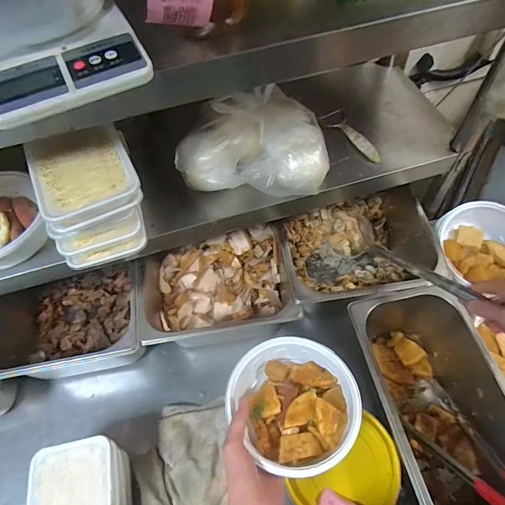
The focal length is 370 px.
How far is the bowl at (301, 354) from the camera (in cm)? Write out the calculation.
Edge pixels: (293, 336), (293, 479)
Actual size: about 19.3 cm
Size in the image = 479 - 336 = 143 px
Distance from the camera = focal length * actual size / size in the image = 370 * 19.3 / 143 = 49.9 cm
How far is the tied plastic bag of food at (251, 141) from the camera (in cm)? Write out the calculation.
Edge pixels: (175, 150), (327, 150)
Actual size: about 23.8 cm
Size in the image = 327 - 175 = 152 px
Distance from the camera = focal length * actual size / size in the image = 370 * 23.8 / 152 = 57.9 cm
